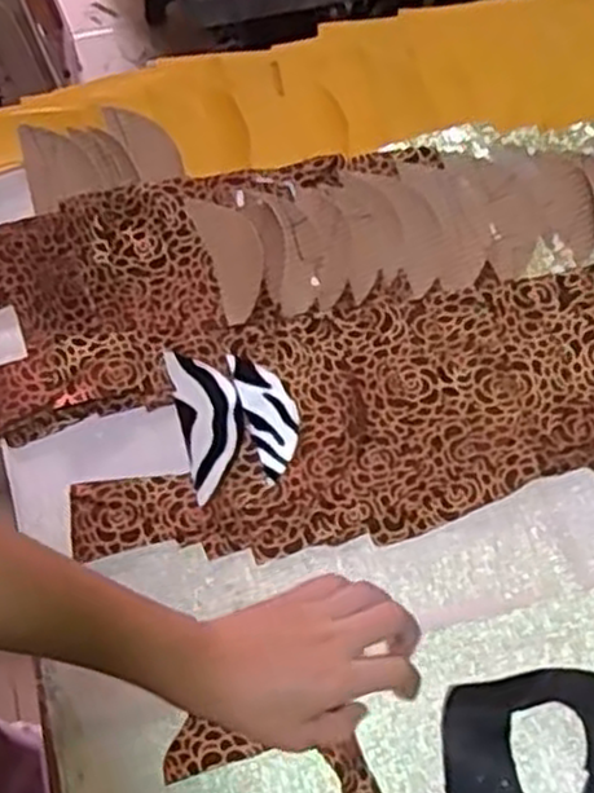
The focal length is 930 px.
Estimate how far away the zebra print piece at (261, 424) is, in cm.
59.9
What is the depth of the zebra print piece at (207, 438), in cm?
60.0
